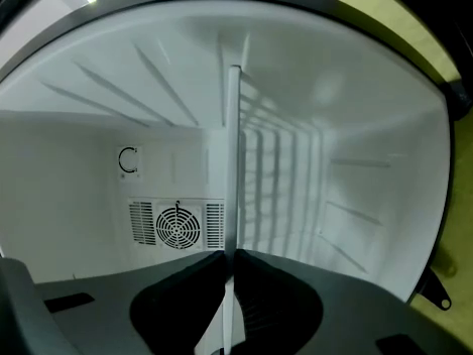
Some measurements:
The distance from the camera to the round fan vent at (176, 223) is 25 centimetres.
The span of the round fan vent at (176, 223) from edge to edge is 8 centimetres.
